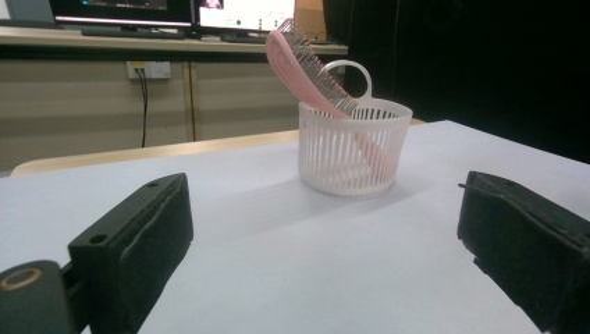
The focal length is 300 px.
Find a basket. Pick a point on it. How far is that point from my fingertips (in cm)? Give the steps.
Where the fingertips would meet: pixel (321, 187), depth ≈ 11.4 cm
Basket: pixel (349, 148), depth ≈ 32.0 cm
Forward = object depth − fingertip depth = 32.0 − 11.4 = 20.6 cm
Right of the fingertips ≈ 4.8 cm
Down from the fingertips ≈ -2.7 cm
Distance = √(forward² + right² + down²) = √(20.6² + 4.8² + (-2.7)²) = 21.3 cm
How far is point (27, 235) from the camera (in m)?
0.25
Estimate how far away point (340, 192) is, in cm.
34.6
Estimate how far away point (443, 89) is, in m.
1.44
